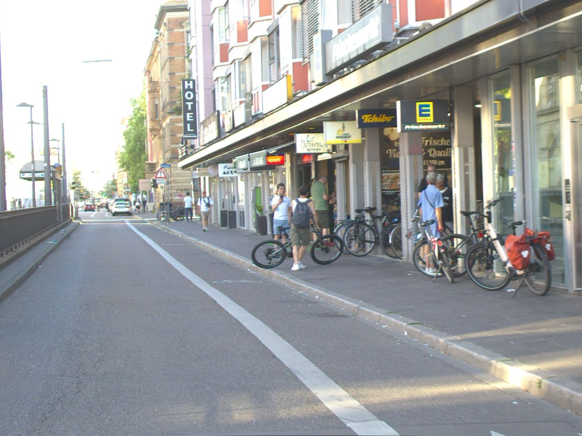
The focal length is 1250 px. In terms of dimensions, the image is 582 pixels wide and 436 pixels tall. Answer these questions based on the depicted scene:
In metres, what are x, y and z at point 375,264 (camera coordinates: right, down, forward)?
(1.67, 0.92, 24.64)

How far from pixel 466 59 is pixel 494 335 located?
17.2 ft

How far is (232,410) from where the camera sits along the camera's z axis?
9.15 m

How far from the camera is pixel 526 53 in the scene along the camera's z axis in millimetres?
16602

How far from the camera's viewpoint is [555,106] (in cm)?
1818

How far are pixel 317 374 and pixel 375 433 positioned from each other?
2.59m

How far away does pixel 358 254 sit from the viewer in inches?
1089

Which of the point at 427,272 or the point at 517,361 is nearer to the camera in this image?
the point at 517,361

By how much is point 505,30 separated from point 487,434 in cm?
729

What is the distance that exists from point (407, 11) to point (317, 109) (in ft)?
19.8

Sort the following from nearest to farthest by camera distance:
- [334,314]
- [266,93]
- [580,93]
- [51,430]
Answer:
1. [51,430]
2. [580,93]
3. [334,314]
4. [266,93]

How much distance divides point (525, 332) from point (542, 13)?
3315mm

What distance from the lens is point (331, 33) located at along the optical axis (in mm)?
29106

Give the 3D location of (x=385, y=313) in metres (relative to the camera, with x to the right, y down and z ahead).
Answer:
(1.14, 1.15, 15.01)

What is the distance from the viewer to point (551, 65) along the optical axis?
1599cm

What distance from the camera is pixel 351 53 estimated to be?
2303 cm

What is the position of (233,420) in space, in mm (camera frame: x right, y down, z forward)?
(-403, 1416, 8754)

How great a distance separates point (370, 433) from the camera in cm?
819

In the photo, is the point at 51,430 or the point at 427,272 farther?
the point at 427,272

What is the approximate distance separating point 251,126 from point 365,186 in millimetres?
14015

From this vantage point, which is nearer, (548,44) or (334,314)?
(548,44)

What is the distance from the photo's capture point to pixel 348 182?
30096mm

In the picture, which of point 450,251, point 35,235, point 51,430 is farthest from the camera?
point 35,235
